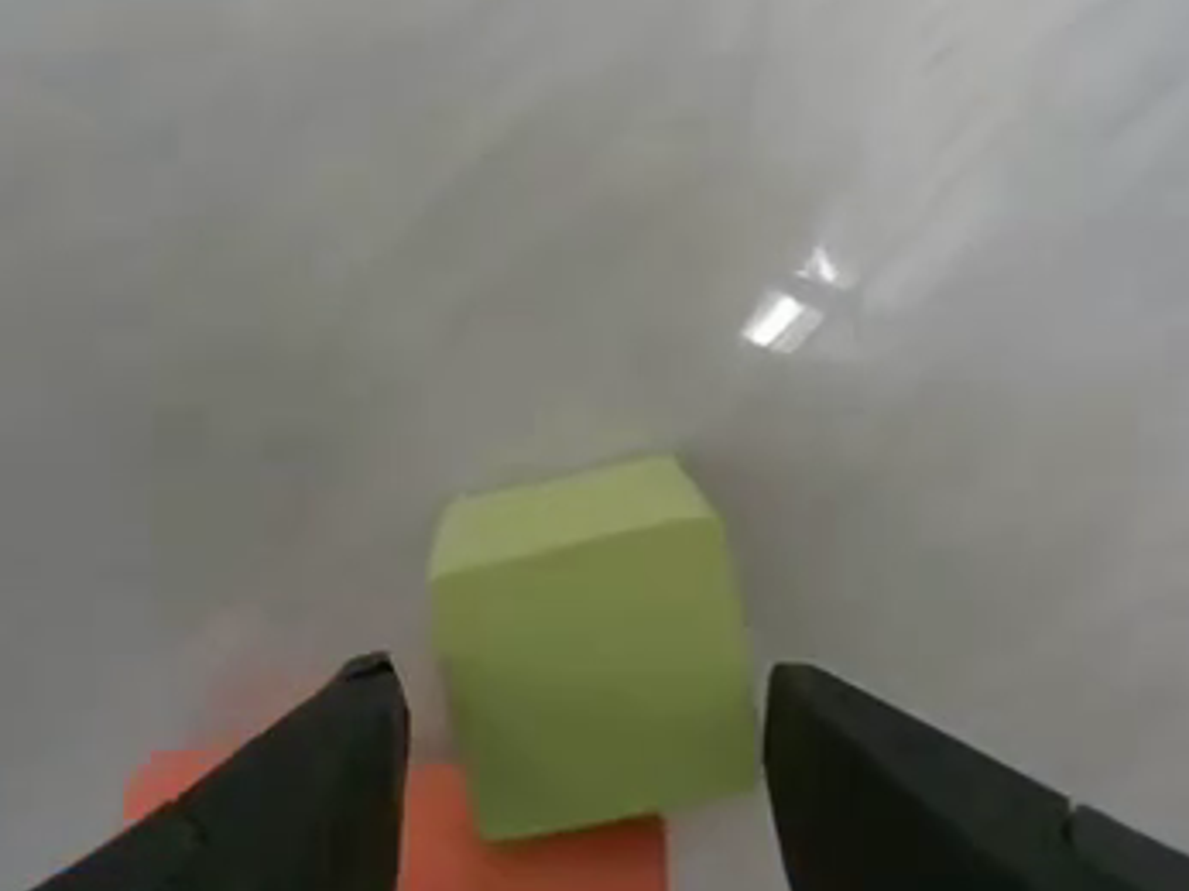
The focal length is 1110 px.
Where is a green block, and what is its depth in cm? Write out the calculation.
Position in the image: (591, 635)
Endpoints: (446, 678), (738, 617)
Apparent size = sqrt((738 - 446)**2 + (678 - 617)**2) = 298 px
Real size ~ 2.7 cm
Depth = focal length * real size / apparent size = 1110 * 2.7 / 298 = 10.1 cm
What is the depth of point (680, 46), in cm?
12.4
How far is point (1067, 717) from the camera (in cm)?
14.1
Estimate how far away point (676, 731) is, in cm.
10.1
